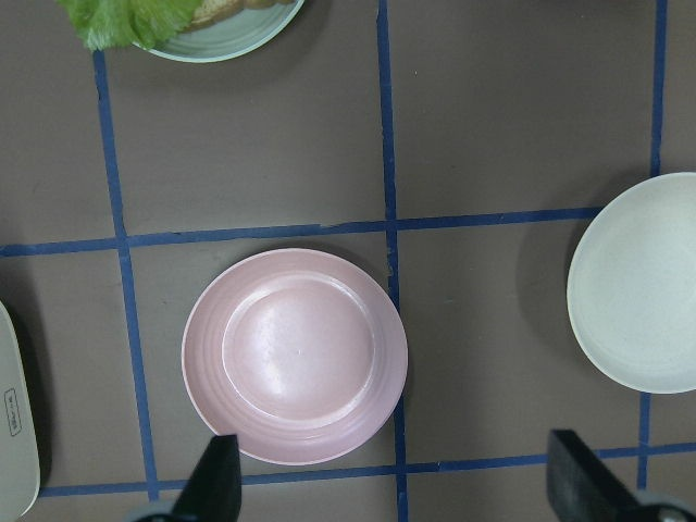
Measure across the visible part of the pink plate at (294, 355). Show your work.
Physical size ~ 20.3 cm
Edge pixels: (204, 291), (385, 420)
Size in the image = sqrt((385 - 204)**2 + (420 - 291)**2) = 222 px
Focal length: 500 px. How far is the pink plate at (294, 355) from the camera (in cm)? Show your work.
Distance = focal length * physical size / size in the image = 500 * 20.3 / 222 = 45.7 cm
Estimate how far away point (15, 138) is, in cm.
44.0
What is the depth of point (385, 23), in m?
0.435
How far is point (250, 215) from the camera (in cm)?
45.8
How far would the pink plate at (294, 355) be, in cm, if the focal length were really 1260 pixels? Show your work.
Distance = focal length * physical size / size in the image = 1260 * 20.3 / 222 = 115.2 cm
